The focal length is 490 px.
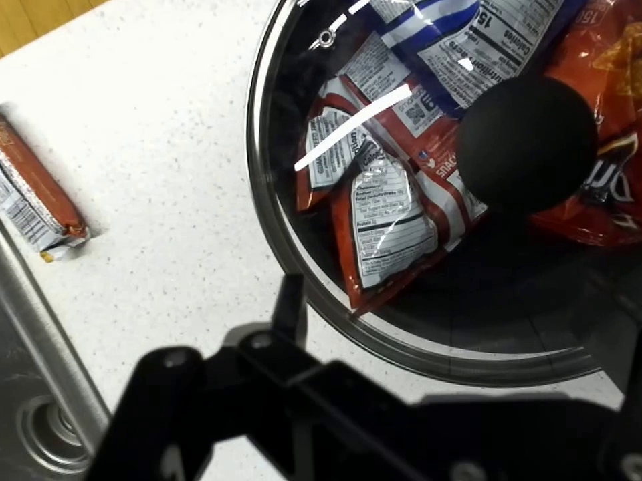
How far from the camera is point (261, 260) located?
1.241ft

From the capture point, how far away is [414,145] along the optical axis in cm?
29.3

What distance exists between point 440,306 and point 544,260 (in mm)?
75

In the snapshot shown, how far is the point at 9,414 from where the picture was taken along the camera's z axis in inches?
26.11

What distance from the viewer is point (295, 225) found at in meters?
0.298

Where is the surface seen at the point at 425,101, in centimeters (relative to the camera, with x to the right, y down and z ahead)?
(6.2, -8.3, 28.6)

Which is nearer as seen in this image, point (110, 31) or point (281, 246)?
point (281, 246)

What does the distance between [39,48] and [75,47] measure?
29mm

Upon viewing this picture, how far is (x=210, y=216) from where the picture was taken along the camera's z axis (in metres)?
0.376

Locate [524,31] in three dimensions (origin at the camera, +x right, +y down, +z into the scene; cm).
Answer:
(10.8, -11.1, 25.3)

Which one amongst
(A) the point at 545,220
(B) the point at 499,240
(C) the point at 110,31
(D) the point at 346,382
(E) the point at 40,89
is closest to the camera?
(D) the point at 346,382

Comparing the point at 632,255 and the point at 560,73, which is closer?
the point at 560,73

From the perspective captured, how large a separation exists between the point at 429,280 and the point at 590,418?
0.238 m

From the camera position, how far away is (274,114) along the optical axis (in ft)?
0.934

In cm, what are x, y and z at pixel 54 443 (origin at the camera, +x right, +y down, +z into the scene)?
(-36.2, 27.7, 68.8)

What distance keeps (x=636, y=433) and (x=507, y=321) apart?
0.248 m

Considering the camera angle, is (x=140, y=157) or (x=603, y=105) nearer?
(x=603, y=105)

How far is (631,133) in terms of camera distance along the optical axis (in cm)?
25.0

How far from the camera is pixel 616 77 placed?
9.82 inches

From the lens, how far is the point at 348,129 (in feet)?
0.936

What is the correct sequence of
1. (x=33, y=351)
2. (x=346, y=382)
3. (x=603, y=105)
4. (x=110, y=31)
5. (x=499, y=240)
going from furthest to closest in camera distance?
(x=33, y=351) → (x=110, y=31) → (x=499, y=240) → (x=603, y=105) → (x=346, y=382)

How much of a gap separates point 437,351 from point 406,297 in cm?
3.9

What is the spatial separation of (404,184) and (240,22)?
6.37 inches
